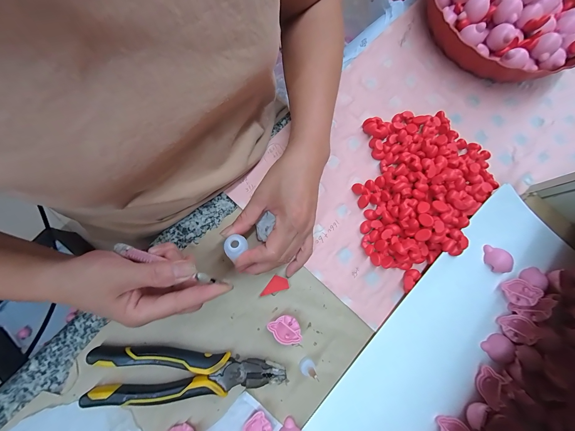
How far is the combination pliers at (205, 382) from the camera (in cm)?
25.2
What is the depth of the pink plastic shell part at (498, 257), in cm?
29.0
